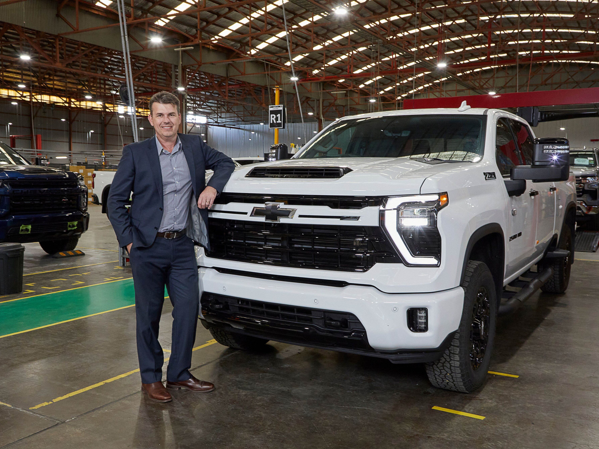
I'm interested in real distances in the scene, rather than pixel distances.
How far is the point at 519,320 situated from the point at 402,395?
7.84 ft

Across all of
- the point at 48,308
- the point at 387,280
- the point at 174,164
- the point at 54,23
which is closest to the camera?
the point at 387,280

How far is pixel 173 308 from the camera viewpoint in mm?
3735

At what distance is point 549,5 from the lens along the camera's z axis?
26.1 meters

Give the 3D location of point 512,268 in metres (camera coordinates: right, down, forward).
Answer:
(1.67, 0.34, 4.26)

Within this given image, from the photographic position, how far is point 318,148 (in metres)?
4.69

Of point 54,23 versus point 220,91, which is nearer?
point 54,23

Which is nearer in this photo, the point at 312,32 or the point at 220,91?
the point at 312,32

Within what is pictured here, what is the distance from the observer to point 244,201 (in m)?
3.35

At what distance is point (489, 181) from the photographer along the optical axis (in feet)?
12.0

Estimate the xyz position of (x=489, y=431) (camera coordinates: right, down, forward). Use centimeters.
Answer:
(103, 112, 293)

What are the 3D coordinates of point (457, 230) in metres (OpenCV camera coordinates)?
(0.87, 0.03, 2.97)

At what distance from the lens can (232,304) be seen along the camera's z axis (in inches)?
129

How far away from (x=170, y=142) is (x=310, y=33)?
2247cm

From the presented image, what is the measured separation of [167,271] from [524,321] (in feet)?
11.8

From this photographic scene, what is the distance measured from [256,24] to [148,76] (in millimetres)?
10509

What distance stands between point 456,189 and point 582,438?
1.47m

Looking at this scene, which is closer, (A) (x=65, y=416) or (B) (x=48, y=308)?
(A) (x=65, y=416)

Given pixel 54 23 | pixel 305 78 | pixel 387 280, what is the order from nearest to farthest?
pixel 387 280, pixel 54 23, pixel 305 78

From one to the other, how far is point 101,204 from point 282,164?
1777 cm

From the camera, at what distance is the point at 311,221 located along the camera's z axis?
3.05 metres

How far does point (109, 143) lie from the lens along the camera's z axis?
43885 mm

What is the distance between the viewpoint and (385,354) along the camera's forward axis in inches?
116
